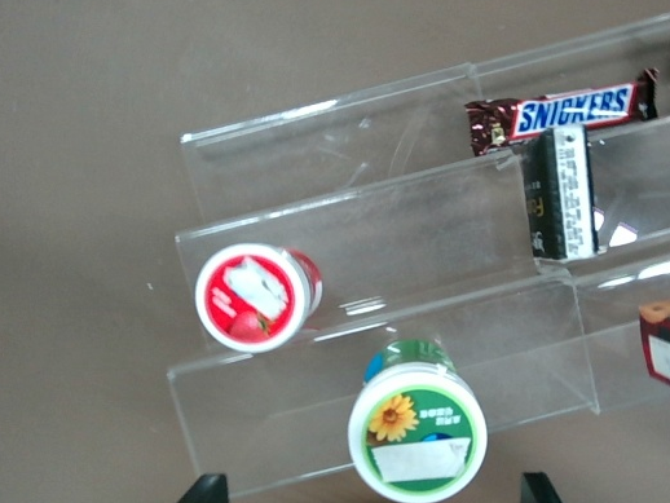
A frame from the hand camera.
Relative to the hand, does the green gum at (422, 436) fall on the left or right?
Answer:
right
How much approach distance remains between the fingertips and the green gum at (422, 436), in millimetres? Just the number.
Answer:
38
